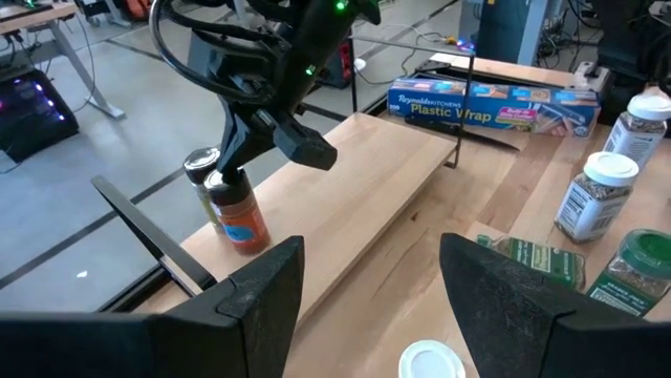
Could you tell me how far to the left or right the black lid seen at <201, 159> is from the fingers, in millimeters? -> left 162 millimeters
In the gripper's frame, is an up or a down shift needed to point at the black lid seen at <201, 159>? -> down
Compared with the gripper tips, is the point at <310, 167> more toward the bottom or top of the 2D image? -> top
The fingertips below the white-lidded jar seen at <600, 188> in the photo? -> yes
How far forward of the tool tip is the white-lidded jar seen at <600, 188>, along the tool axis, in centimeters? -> approximately 24.6 centimeters
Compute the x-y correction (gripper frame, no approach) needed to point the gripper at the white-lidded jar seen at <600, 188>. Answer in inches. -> right 10.7 inches, then down 2.6 inches
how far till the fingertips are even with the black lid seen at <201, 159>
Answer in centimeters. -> approximately 26.9 centimeters
